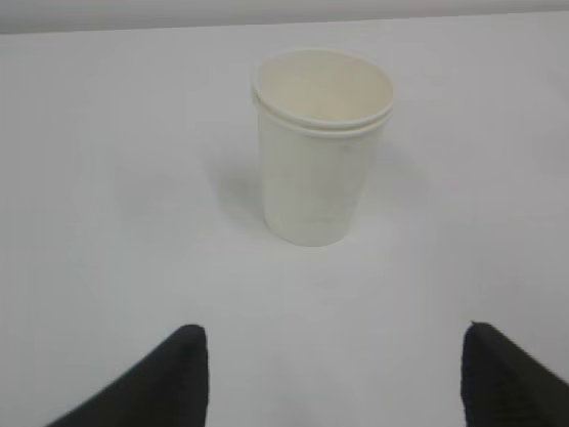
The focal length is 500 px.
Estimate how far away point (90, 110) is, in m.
0.35
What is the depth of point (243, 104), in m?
0.38
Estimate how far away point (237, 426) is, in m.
0.20
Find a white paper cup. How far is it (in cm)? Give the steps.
Pixel: (323, 101)
Opposite edges: (322, 49), (322, 244)
Size in pixels = 244 - 49 = 195 px
Real size ≈ 10.3 cm
Distance from the camera = focal length · real size / size in pixels = 500 · 10.3 / 195 = 26.4 cm
